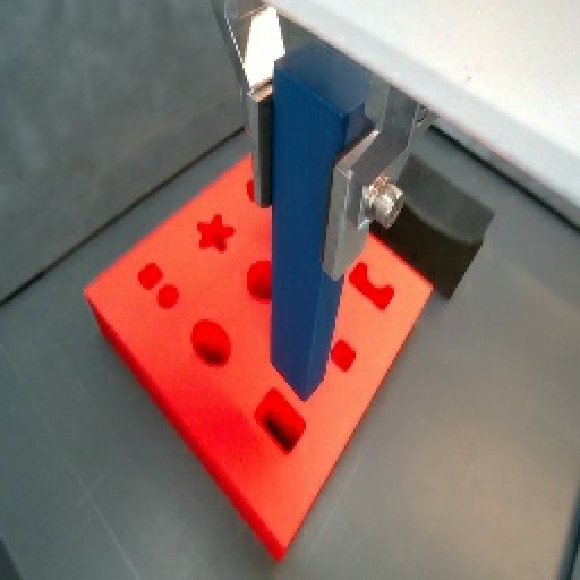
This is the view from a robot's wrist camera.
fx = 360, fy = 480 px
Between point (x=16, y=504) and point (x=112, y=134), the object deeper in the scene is point (x=112, y=134).
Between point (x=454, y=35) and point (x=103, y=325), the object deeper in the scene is point (x=103, y=325).
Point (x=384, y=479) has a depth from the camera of 308 millimeters.
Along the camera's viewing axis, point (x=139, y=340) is 290 millimeters out.
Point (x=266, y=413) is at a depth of 304 millimeters.
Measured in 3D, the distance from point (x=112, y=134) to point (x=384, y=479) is 395 millimeters.
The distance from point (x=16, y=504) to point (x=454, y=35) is 352 millimeters.
